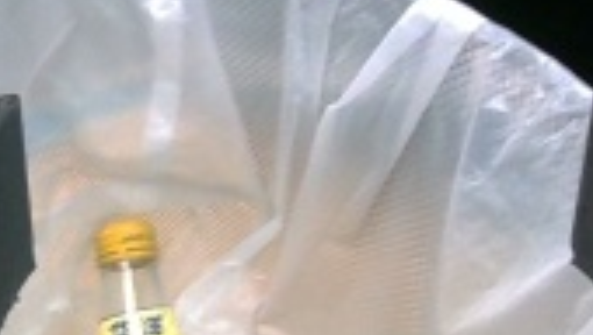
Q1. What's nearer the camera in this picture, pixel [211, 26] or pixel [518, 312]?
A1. Pixel [518, 312].

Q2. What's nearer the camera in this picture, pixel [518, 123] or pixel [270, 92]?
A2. Pixel [518, 123].

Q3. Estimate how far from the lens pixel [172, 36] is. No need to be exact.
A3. 27 cm.

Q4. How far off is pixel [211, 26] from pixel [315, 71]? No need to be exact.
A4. 4 cm.

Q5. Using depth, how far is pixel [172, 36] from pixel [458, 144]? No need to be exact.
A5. 11 cm.

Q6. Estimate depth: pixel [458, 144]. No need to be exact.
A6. 26 cm.

